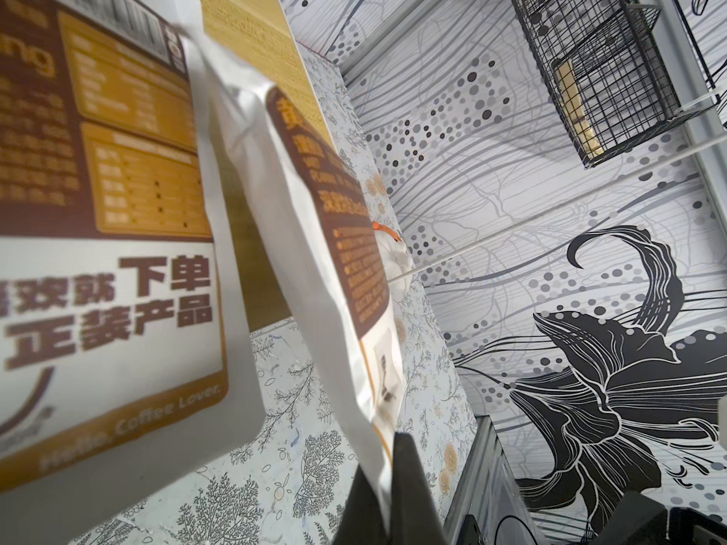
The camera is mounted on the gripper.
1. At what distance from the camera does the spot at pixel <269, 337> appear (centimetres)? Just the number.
29.7
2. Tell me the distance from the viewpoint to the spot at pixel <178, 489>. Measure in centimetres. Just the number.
20.2
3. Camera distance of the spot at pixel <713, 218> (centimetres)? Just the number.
41.0
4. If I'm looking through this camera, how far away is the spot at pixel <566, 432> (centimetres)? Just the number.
56.7
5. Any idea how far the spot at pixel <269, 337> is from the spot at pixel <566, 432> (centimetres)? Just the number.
59.9
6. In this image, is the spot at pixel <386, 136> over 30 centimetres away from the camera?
Yes.
